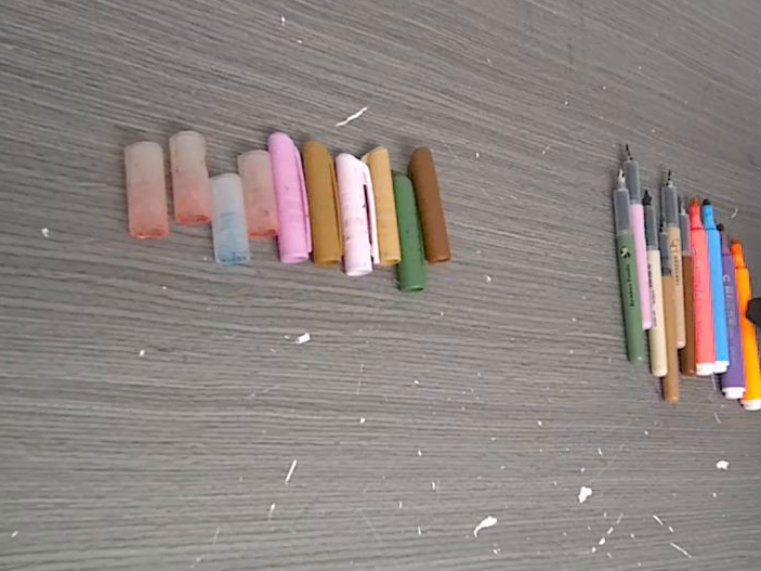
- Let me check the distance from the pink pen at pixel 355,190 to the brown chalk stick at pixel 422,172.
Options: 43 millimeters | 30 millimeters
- 43 millimeters
